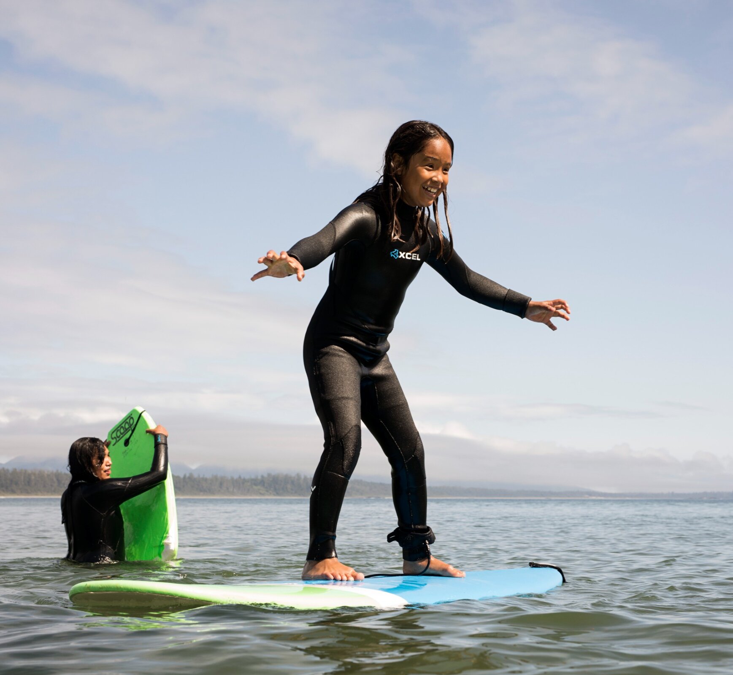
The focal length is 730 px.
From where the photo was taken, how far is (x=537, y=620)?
354cm

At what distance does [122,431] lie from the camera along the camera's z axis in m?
7.81

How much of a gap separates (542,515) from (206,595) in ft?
105

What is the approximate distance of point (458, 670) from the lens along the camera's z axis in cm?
257

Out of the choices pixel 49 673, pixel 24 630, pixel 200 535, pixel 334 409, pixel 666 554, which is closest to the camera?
pixel 49 673

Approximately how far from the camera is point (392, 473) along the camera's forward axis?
178 inches

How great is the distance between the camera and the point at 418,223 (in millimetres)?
4414

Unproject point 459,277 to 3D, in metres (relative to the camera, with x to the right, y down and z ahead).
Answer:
(0.59, -0.38, 4.69)

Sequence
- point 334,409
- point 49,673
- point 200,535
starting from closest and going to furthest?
point 49,673
point 334,409
point 200,535

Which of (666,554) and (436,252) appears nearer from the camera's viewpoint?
(436,252)

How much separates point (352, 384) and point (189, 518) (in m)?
23.7

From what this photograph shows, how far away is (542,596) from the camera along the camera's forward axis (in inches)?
176

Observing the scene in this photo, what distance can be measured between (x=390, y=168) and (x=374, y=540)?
28.1 feet

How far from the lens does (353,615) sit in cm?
355

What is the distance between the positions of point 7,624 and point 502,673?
7.90 feet

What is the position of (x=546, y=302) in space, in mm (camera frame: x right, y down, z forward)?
(1136, -218, 4629)

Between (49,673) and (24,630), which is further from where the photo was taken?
(24,630)

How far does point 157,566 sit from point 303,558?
6.28 ft

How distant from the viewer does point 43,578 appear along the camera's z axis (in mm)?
5625

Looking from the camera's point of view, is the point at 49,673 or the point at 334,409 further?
the point at 334,409

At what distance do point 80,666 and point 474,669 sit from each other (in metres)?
1.39

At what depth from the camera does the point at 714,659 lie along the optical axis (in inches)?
112

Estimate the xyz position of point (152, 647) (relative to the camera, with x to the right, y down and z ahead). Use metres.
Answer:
(-0.83, 1.20, 2.85)
